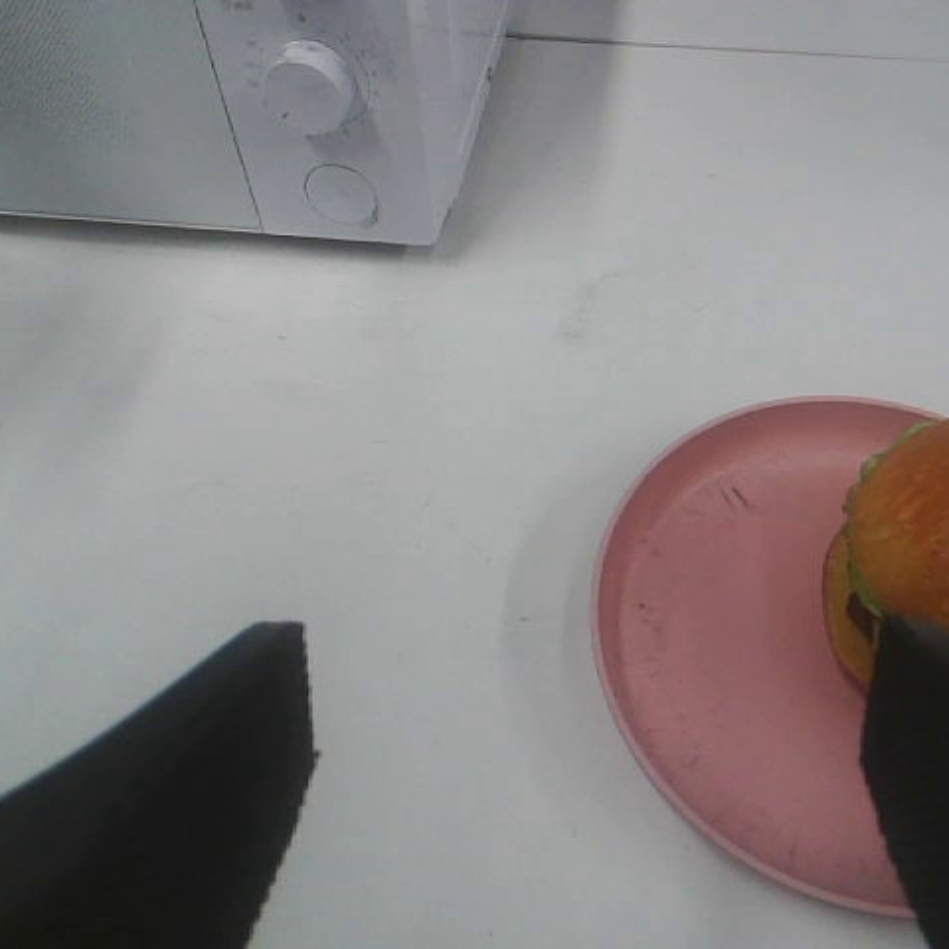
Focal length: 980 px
Query: The round button at (339, 192) and the pink plate at (738, 710): distance?
Result: 32.1 centimeters
Query: Before I do anything, I need to know how wide the round button at (339, 192) is.
Result: 3.5 centimeters
Query: What distance separates the round button at (339, 192) from the camera?
Result: 50.4 centimeters
